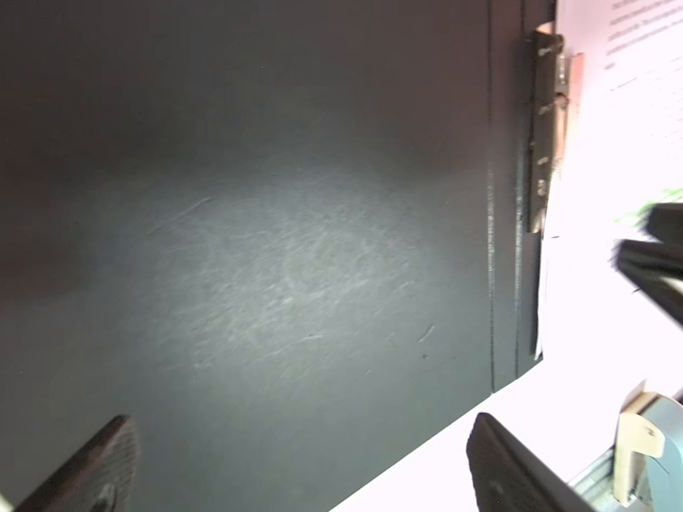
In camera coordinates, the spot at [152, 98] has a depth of 99 mm.
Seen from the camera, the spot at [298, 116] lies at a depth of 124 mm.
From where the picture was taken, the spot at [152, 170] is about 106 mm away.
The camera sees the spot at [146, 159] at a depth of 104 mm.
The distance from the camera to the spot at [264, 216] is 131 mm.
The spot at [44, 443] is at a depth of 119 mm.
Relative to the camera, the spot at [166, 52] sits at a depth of 97 mm.
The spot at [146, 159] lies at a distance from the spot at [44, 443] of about 100 mm.
